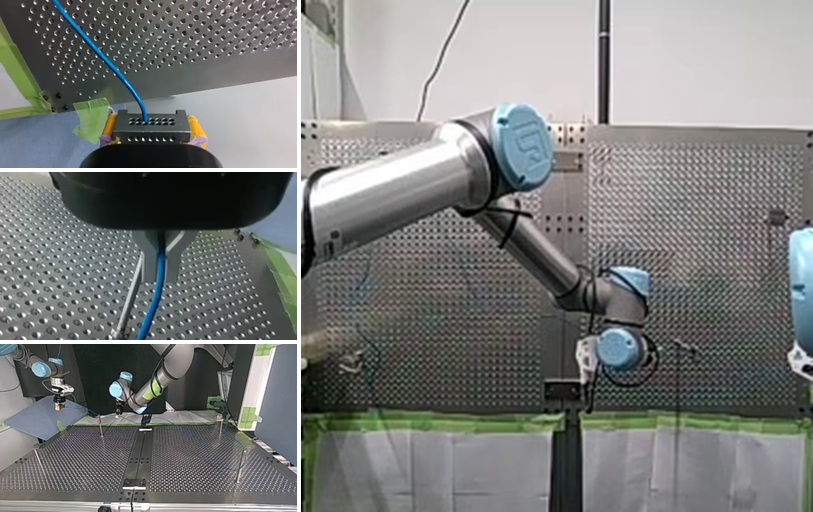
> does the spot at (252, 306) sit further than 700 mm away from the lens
no
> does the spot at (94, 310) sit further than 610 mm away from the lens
no
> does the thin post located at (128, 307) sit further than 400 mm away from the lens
no
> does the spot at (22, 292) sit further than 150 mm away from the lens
yes
